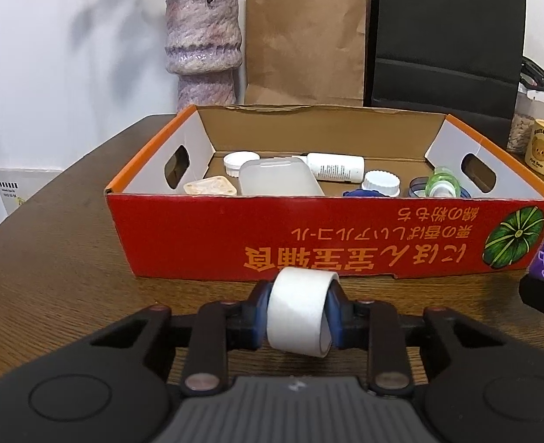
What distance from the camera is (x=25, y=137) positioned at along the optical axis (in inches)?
29.57

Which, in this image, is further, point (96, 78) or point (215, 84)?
point (96, 78)

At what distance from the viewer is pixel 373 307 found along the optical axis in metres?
0.10

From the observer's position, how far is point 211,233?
0.20 m

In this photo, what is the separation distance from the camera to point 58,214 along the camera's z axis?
30.5 centimetres

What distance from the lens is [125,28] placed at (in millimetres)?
556

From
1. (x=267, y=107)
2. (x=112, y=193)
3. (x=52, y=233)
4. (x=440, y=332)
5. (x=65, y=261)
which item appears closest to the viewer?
(x=440, y=332)

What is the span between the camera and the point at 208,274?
8.67 inches

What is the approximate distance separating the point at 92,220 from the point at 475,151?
16.15 inches

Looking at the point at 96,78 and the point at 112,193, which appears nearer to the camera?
the point at 112,193

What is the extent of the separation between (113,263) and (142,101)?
0.53 m

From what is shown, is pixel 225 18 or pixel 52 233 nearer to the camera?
pixel 52 233

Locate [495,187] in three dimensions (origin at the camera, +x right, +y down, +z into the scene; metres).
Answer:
(0.215, -0.031, 0.259)

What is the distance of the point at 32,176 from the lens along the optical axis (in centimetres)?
80.9

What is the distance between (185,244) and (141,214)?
1.36 inches

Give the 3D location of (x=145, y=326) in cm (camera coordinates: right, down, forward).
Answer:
(-3.7, 3.0, 8.5)

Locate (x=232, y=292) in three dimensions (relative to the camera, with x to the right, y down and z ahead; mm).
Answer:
(-27, 48, 217)

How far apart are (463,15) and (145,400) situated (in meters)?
0.56

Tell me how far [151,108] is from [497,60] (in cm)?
68.3

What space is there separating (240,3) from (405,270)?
54.3cm

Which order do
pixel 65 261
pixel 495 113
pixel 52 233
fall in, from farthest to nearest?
1. pixel 495 113
2. pixel 52 233
3. pixel 65 261

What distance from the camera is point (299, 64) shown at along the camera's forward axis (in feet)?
1.61

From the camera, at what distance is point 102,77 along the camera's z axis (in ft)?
2.05
